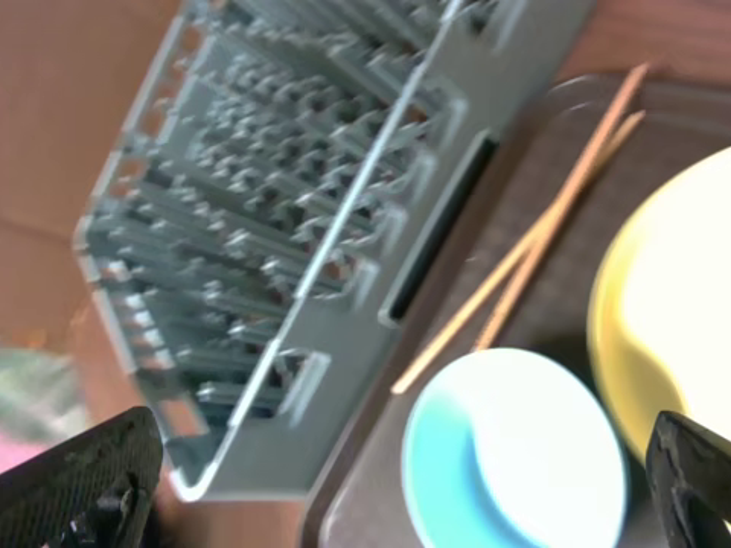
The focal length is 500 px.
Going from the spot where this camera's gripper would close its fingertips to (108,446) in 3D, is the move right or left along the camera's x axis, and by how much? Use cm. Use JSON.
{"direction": "left", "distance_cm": 4.7}

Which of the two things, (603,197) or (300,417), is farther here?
(300,417)

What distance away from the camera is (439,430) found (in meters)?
0.29

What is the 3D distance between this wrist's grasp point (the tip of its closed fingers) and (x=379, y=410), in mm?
274

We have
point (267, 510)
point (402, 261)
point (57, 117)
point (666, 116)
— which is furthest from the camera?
point (57, 117)

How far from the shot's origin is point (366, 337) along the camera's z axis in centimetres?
34.7

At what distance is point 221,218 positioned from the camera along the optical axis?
1.869ft

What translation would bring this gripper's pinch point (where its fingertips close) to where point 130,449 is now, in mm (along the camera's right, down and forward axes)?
(-46, -4, -7)

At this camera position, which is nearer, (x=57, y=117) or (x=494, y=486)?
(x=494, y=486)

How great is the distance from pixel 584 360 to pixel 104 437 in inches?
9.84

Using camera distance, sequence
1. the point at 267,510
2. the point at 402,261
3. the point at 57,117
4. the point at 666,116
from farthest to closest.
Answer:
the point at 57,117
the point at 267,510
the point at 402,261
the point at 666,116

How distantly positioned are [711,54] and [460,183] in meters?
0.16

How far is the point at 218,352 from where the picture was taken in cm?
42.5

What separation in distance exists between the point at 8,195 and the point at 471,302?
766 mm

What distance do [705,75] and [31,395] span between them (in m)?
1.08

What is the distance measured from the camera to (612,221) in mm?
278

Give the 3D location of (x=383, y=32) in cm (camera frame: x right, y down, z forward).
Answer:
(1.7, -22.3, 45.4)

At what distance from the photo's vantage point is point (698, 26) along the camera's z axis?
0.27m

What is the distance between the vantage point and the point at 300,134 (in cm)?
51.1

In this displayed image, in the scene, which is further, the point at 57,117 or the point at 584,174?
the point at 57,117

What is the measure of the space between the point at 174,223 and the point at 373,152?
0.39 metres

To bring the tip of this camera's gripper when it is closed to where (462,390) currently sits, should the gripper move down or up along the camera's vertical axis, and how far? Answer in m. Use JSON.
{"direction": "down", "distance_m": 0.033}

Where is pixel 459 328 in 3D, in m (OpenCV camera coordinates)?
(0.064, 0.036, 0.331)

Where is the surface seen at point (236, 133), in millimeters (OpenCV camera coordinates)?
(-152, -168, 599)

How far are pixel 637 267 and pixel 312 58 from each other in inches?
14.67

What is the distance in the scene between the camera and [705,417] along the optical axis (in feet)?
0.72

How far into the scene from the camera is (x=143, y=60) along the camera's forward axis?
2.588 ft
